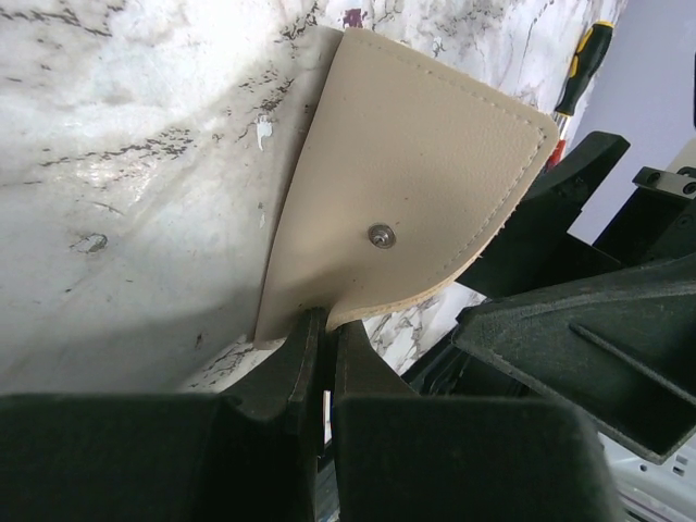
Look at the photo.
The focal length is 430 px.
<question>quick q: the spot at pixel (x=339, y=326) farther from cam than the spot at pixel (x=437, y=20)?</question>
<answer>no</answer>
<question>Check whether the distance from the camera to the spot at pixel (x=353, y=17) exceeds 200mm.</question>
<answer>no</answer>
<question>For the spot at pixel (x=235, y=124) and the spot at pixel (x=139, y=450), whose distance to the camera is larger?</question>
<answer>the spot at pixel (x=235, y=124)</answer>
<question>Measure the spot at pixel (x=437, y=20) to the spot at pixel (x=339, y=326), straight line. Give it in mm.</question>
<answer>130mm</answer>
